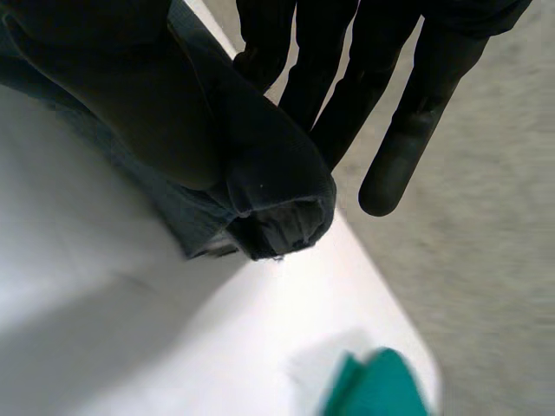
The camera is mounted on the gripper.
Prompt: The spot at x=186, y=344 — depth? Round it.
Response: roughly 30cm

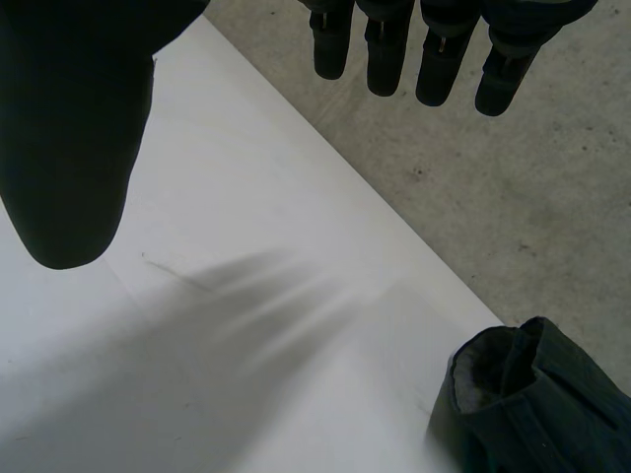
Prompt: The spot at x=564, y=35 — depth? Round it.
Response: roughly 54cm

